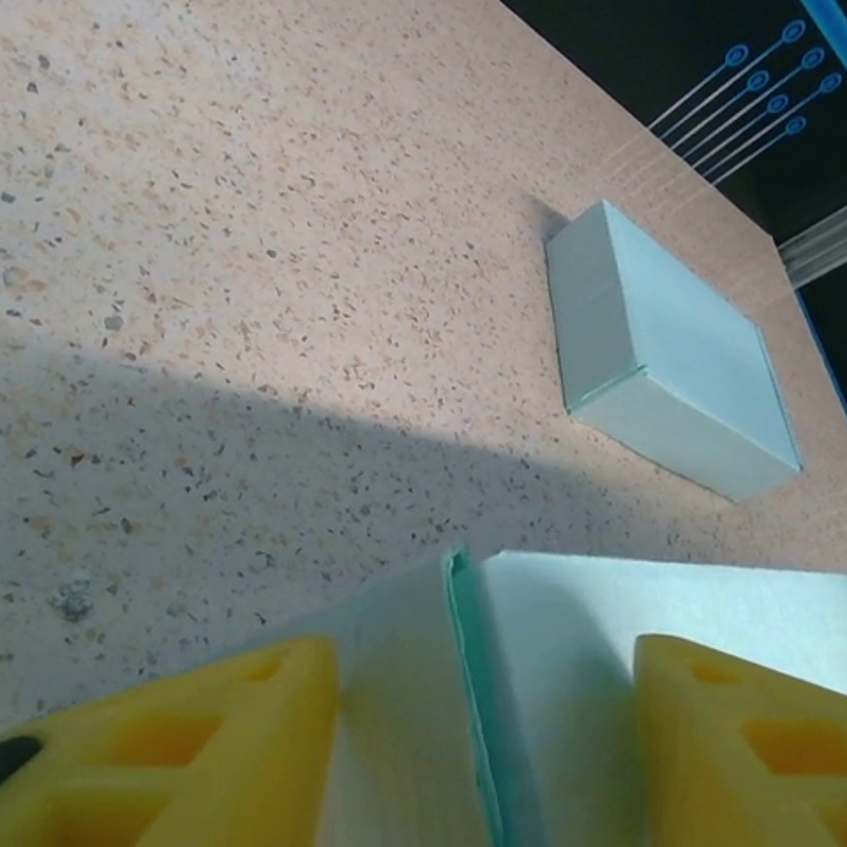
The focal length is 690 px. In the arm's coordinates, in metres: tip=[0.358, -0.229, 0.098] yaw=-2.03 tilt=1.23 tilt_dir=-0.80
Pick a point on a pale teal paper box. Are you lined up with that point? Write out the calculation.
Pale teal paper box: pixel (666, 366)
Where the gripper would land if lowered straight down: (480, 674)
Gap right in the picture ≈ 0.153 m
Gap up in the picture ≈ 0.171 m
Picture right, in the arm's axes = (cos(yaw), sin(yaw)) = (cos(-2.03), sin(-2.03)) = (-0.443, -0.896)
Picture up, in the arm's axes = (-sin(yaw), cos(yaw)) = (0.896, -0.443)
Move = gap right · picture right + gap up · picture up = 0.153 · (-0.443, -0.896) + 0.171 · (0.896, -0.443) = (0.085, -0.213) m
Target = tip + move = (0.358, -0.229) + (0.085, -0.213) = (0.443, -0.442) m
Length of the move = √(0.085² + (-0.213)²) = 0.229 m
Lined up (within 0.02 m)? 0.229 ≥ 0.02, so no
